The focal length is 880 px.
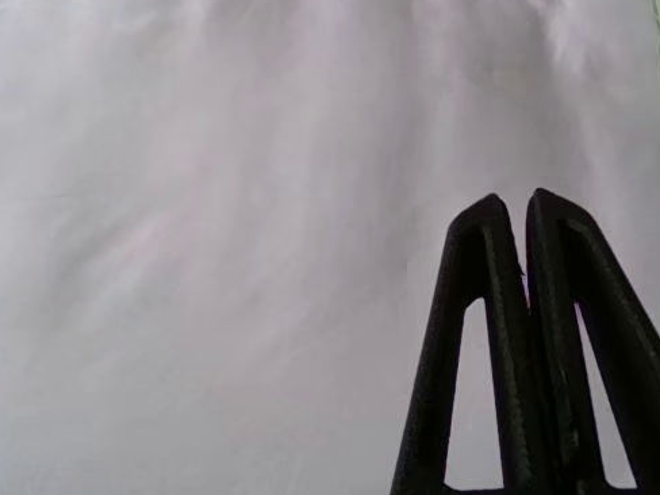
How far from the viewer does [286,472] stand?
1.008 ft

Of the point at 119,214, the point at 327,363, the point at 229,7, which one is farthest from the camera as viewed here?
the point at 229,7

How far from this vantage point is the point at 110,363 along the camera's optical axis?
1.146 feet

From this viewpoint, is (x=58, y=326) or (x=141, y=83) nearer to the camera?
(x=58, y=326)

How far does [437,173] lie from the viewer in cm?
37.6

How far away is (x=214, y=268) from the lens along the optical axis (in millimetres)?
368

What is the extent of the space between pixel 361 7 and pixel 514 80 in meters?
0.099

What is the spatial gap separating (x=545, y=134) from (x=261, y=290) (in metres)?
0.139

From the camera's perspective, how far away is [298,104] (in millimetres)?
418

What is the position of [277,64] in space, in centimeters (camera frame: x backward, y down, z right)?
(-43.8, -8.9, -2.4)

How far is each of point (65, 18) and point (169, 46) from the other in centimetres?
6.3

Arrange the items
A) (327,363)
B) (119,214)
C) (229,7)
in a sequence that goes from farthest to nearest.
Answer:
(229,7)
(119,214)
(327,363)

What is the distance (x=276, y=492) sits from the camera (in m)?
0.304

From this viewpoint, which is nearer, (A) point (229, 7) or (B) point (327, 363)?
(B) point (327, 363)

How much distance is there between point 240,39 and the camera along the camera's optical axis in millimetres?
453

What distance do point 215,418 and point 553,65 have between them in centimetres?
22.2

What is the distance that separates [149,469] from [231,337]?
57 mm

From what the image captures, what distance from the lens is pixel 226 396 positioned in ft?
1.083

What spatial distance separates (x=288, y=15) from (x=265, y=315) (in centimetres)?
18.3

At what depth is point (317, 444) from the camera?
12.23 inches

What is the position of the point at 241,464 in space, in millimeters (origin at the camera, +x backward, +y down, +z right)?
(-313, 76, -30)

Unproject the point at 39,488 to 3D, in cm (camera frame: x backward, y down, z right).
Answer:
(-32.4, 8.6, -10.1)
